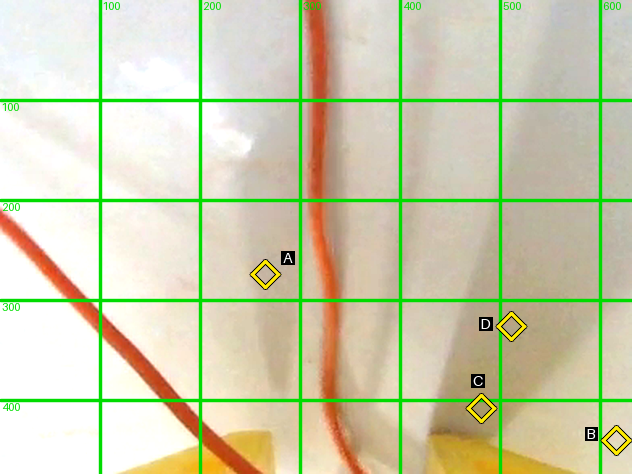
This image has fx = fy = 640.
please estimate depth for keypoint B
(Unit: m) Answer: ~0.083 m
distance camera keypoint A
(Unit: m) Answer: ~0.082 m
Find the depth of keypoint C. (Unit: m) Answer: ~0.085 m
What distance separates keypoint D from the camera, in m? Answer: ~0.078 m
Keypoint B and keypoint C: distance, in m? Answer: ~0.018 m
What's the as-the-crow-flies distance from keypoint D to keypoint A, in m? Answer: ~0.032 m
